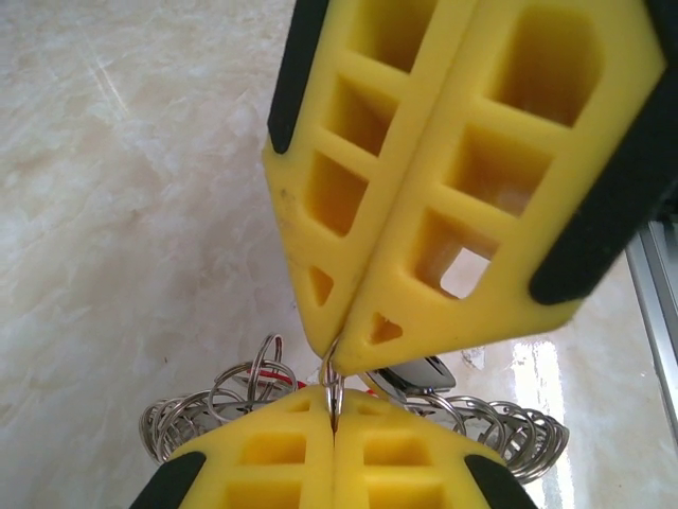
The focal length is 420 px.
Of the spot at pixel (x=641, y=414) and the spot at pixel (x=152, y=161), the shallower in depth is the spot at pixel (x=641, y=414).
Relative to the camera, the spot at pixel (x=586, y=134) sits at a depth of 4.3 cm.
Relative to the camera, the spot at pixel (x=157, y=320) sits at a depth of 27.3 cm.
In camera coordinates, the spot at pixel (x=610, y=329) has a depth of 25.2 cm.
Looking through the camera, the spot at pixel (x=591, y=473) is about 21.0 cm away.
From where the picture was taken, the spot at pixel (x=578, y=396) is about 23.1 cm away.
